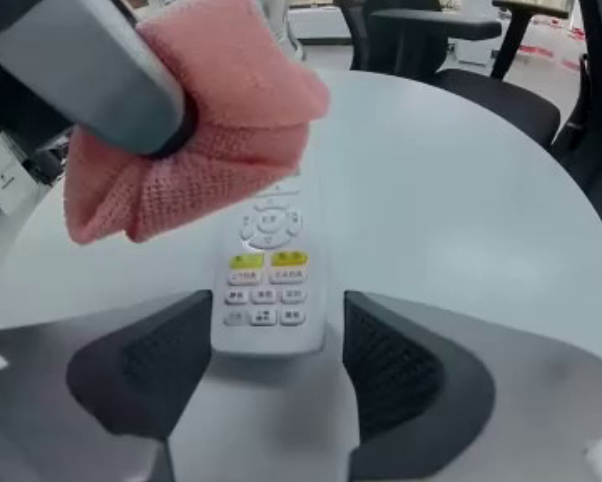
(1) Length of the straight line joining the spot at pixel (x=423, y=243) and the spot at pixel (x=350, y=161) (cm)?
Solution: roughly 8.2 cm
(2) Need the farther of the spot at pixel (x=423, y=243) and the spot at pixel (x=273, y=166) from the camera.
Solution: the spot at pixel (x=423, y=243)
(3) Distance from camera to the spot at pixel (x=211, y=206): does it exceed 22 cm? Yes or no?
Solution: no
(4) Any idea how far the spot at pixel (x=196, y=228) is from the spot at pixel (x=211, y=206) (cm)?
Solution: roughly 8.0 cm
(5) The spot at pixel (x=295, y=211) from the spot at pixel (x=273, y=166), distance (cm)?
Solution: roughly 3.8 cm
